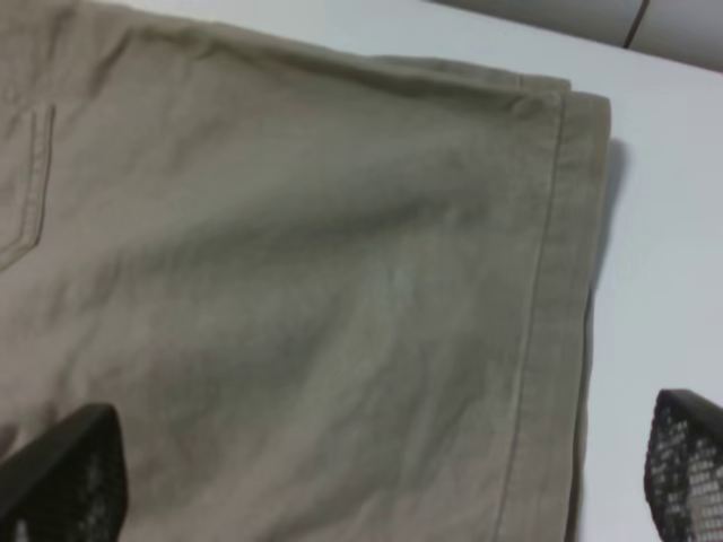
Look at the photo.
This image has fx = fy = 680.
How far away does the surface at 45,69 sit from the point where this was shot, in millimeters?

328

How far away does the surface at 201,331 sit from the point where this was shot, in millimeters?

260

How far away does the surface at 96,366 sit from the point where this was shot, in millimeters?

259

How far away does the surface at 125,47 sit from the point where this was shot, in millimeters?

335

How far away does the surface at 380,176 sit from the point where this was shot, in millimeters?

298

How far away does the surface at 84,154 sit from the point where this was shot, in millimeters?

304

